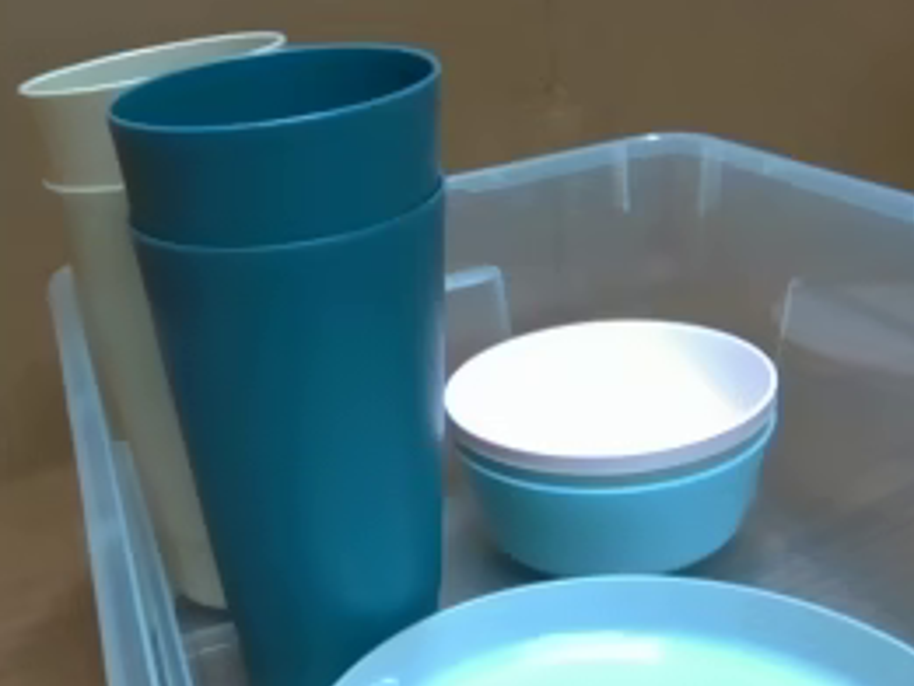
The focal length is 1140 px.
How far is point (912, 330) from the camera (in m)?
0.37
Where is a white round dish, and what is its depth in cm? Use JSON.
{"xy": [625, 393], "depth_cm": 41.4}
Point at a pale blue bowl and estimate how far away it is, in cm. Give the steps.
Position in the image: (572, 526)
Edges: (483, 518), (755, 493)
Apparent size = √((755 - 483)² + (518 - 493)²) = 273 px
Physical size ≈ 9.4 cm
Distance = focal length · physical size / apparent size = 1140 · 9.4 / 273 = 39.3 cm
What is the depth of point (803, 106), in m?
0.68
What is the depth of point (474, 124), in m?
0.62
